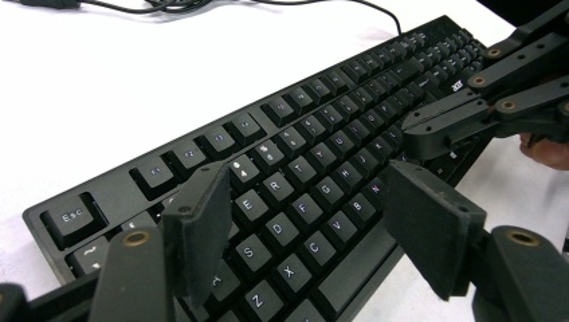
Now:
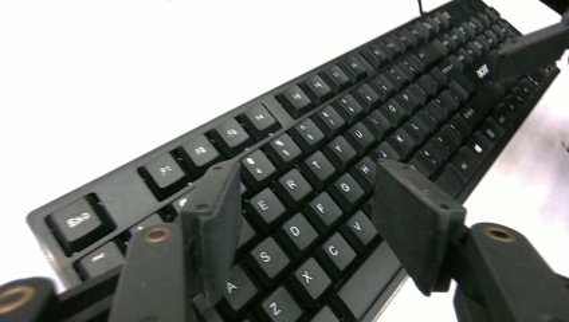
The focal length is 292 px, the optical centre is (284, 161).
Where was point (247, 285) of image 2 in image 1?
[231, 278]
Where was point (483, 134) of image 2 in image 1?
[459, 143]
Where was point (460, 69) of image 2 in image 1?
[436, 83]
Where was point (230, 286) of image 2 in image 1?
[214, 279]
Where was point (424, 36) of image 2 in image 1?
[401, 54]
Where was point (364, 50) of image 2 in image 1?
[345, 66]
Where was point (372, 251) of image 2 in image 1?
[351, 249]
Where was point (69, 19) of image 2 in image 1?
[70, 38]
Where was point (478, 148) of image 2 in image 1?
[453, 155]
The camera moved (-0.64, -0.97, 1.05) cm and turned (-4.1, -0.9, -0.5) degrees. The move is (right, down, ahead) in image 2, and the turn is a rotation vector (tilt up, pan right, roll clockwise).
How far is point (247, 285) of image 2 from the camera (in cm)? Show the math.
In image 1: (231, 278)
Lens distortion: small
With the camera's turn undone = (231, 278) rotated by (4.1, 0.9, 0.5) degrees = (236, 254)
Parallax in y = 254 - 285 = -31 px
Pixels from centre = 254 - 161 = 93 px
Depth = (focal length × move down - pixels from centre × move ahead) / parallax = (292 × (-0.97) - 93 × 1.05) / (-31) = (-283.24 - 97.65) / (-31) = -380.89 / (-31) = 12.3 cm
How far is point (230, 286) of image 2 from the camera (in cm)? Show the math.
In image 1: (214, 279)
Lens distortion: small
With the camera's turn undone = (214, 279) rotated by (4.1, 0.9, 0.5) degrees = (220, 254)
Parallax in y = 254 - 286 = -32 px
Pixels from centre = 254 - 161 = 93 px
Depth = (focal length × move down - pixels from centre × move ahead) / parallax = (292 × (-0.97) - 93 × 1.05) / (-32) = (-283.24 - 97.65) / (-32) = -380.89 / (-32) = 11.9 cm
